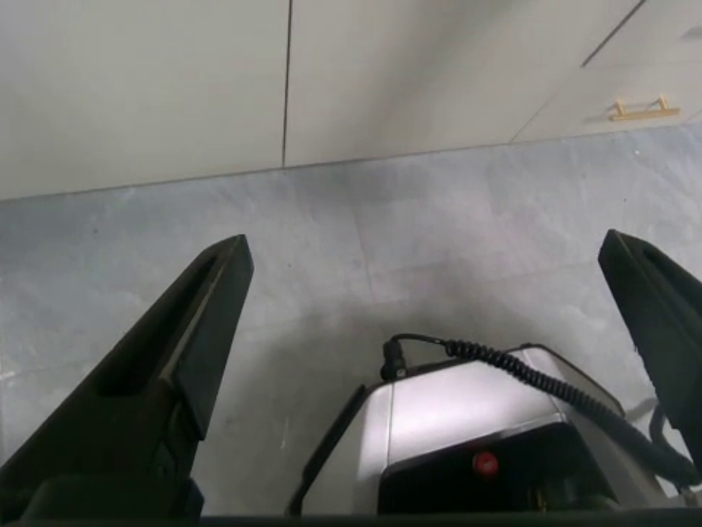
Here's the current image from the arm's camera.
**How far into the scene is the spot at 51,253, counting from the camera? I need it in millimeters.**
728 mm

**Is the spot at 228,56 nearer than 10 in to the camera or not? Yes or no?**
no

